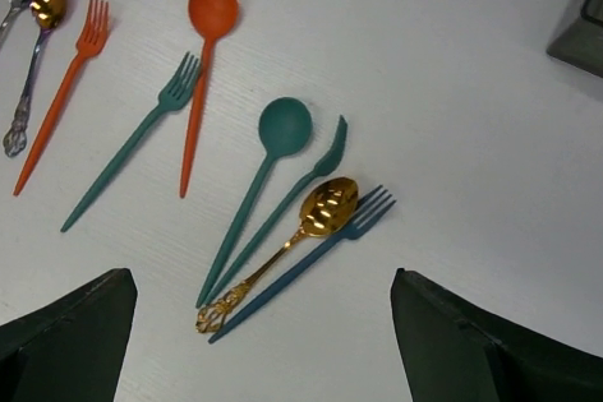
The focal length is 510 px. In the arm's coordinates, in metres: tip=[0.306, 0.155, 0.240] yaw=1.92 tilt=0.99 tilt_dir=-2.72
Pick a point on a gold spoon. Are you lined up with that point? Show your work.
Gold spoon: pixel (297, 238)
Spot straight below the gripper: (298, 276)
Error right in the picture ≈ 0.000 m
Error up in the picture ≈ 0.029 m
Picture right, in the arm's axes = (cos(yaw), sin(yaw)) = (cos(1.92), sin(1.92)) = (-0.342, 0.940)
Picture up, in the arm's axes = (-sin(yaw), cos(yaw)) = (-0.940, -0.342)
Move = error right × picture right + error up × picture up = 0.000 × (-0.342, 0.940) + 0.029 × (-0.940, -0.342) = (-0.027, -0.010) m
Target = tip + move = (0.306, 0.155) + (-0.027, -0.010) = (0.279, 0.145) m
Length of the move = √((-0.027)² + (-0.010)²) = 0.029 m
Lined up (within 0.02 m)? 0.029 ≥ 0.02, so no
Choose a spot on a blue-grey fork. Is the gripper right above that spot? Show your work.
Blue-grey fork: pixel (322, 252)
Spot straight below the gripper: (298, 276)
Error right in the picture ≈ 0.019 m
Error up in the picture ≈ 0.019 m
Picture right, in the arm's axes = (cos(yaw), sin(yaw)) = (cos(1.92), sin(1.92)) = (-0.342, 0.940)
Picture up, in the arm's axes = (-sin(yaw), cos(yaw)) = (-0.940, -0.342)
Move = error right × picture right + error up × picture up = 0.019 × (-0.342, 0.940) + 0.019 × (-0.940, -0.342) = (-0.024, 0.011) m
Target = tip + move = (0.306, 0.155) + (-0.024, 0.011) = (0.282, 0.166) m
Length of the move = √((-0.024)² + 0.011²) = 0.026 m
Lined up (within 0.02 m)? 0.026 ≥ 0.02, so no
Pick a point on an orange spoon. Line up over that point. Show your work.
Orange spoon: pixel (202, 73)
Spot straight below the gripper: (298, 276)
Error right in the picture ≈ -0.074 m
Error up in the picture ≈ 0.161 m
Picture right, in the arm's axes = (cos(yaw), sin(yaw)) = (cos(1.92), sin(1.92)) = (-0.342, 0.940)
Picture up, in the arm's axes = (-sin(yaw), cos(yaw)) = (-0.940, -0.342)
Move = error right × picture right + error up × picture up = -0.074 × (-0.342, 0.940) + 0.161 × (-0.940, -0.342) = (-0.126, -0.125) m
Target = tip + move = (0.306, 0.155) + (-0.126, -0.125) = (0.180, 0.030) m
Length of the move = √((-0.126)² + (-0.125)²) = 0.177 m
Lined up to begin with (within 0.02 m)? 0.177 ≥ 0.02, so no
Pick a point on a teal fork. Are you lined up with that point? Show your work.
Teal fork: pixel (130, 141)
Spot straight below the gripper: (298, 276)
Error right in the picture ≈ -0.132 m
Error up in the picture ≈ 0.108 m
Picture right, in the arm's axes = (cos(yaw), sin(yaw)) = (cos(1.92), sin(1.92)) = (-0.342, 0.940)
Picture up, in the arm's axes = (-sin(yaw), cos(yaw)) = (-0.940, -0.342)
Move = error right × picture right + error up × picture up = -0.132 × (-0.342, 0.940) + 0.108 × (-0.940, -0.342) = (-0.056, -0.161) m
Target = tip + move = (0.306, 0.155) + (-0.056, -0.161) = (0.250, -0.006) m
Length of the move = √((-0.056)² + (-0.161)²) = 0.170 m
Lined up (within 0.02 m)? 0.170 ≥ 0.02, so no
